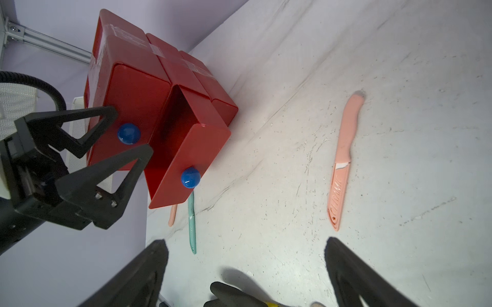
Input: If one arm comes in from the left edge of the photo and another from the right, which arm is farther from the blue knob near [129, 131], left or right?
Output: right
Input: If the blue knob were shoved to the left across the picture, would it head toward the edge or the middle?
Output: the edge
